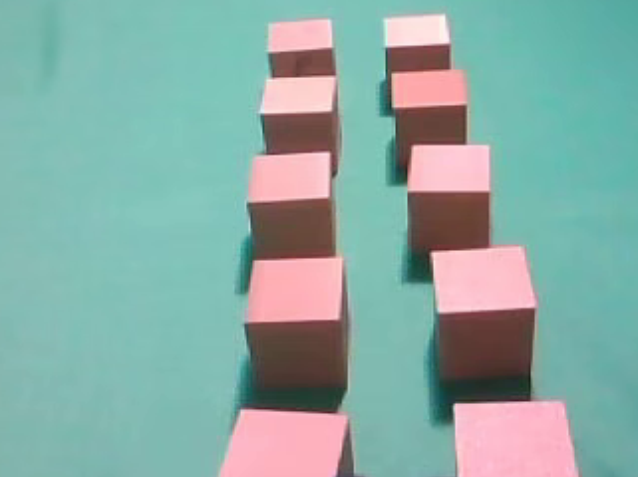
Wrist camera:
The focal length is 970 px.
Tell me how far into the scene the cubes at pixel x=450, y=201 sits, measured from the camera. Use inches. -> Close to 13.8 inches.
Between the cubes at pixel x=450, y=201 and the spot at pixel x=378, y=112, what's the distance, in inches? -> roughly 4.6 inches
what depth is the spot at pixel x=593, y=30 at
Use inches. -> Approximately 19.9 inches.
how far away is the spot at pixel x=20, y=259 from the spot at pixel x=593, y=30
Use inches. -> My estimate is 12.1 inches.
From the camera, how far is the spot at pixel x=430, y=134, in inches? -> 16.0 inches.
